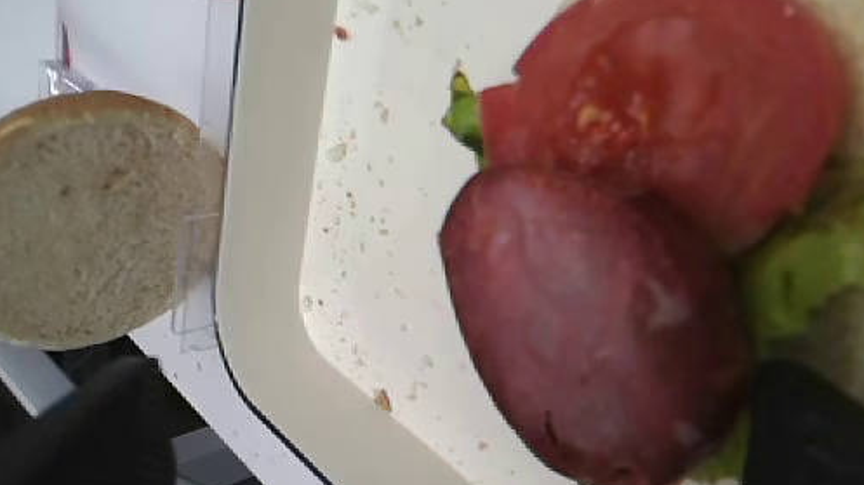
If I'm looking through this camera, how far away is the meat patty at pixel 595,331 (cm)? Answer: Roughly 13.0 centimetres from the viewpoint.
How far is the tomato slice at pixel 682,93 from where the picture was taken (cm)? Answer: Its depth is about 13.0 centimetres.
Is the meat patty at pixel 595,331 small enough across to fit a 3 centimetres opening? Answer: nope
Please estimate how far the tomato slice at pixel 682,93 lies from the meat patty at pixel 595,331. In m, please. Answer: Looks like 0.039 metres.
